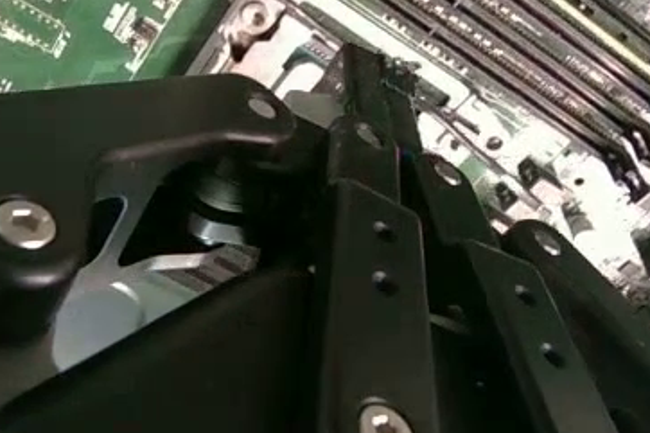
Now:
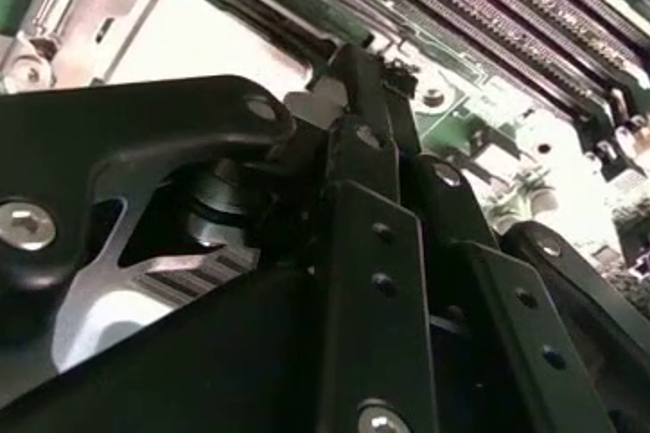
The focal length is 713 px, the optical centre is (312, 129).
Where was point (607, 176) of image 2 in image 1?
[633, 199]
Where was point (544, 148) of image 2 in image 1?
[579, 181]
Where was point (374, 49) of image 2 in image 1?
[449, 107]
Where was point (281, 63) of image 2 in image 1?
hidden
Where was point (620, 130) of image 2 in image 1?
[642, 162]
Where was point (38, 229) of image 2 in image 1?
on the gripper
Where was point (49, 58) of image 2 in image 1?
hidden
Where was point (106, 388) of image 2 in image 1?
on the gripper
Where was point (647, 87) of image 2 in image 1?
out of view
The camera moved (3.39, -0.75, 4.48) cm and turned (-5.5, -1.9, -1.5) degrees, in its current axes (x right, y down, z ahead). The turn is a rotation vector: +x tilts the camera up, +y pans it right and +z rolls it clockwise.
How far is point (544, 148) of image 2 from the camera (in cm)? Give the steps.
Match in image 1: (579, 181)
Lens distortion: small
With the camera's turn undone = (579, 181) rotated by (5.5, 1.9, 1.5) degrees = (605, 120)
Parallax in x = 605 - 544 = 61 px
Pixels from centre = 605 - 312 = 293 px
Depth = (focal length · move right - pixels from centre · move ahead) / parallax = (713 · 3.39 - 293 · 4.48) / 61 = (2417.07 - 1312.64) / 61 = 1104.43 / 61 = 18.1 cm
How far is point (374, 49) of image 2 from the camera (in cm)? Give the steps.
Match in image 1: (449, 107)
Lens distortion: small
With the camera's turn undone = (449, 107) rotated by (5.5, 1.9, 1.5) degrees = (476, 42)
Parallax in x = 476 - 374 = 102 px
Pixels from centre = 476 - 312 = 164 px
Depth = (focal length · move right - pixels from centre · move ahead) / parallax = (713 · 3.39 - 164 · 4.48) / 102 = (2417.07 - 734.72) / 102 = 1682.35 / 102 = 16.5 cm
